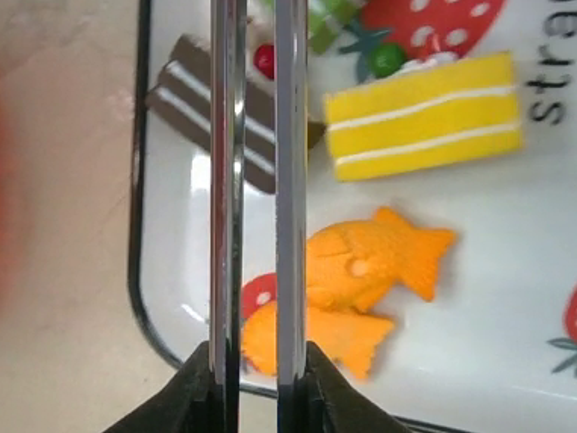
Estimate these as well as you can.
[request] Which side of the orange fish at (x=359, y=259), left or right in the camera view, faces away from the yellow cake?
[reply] left
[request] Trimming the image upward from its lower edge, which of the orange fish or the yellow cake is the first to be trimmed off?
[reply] the orange fish
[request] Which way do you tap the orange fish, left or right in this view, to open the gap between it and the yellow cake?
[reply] left
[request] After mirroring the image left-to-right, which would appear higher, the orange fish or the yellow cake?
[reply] the yellow cake
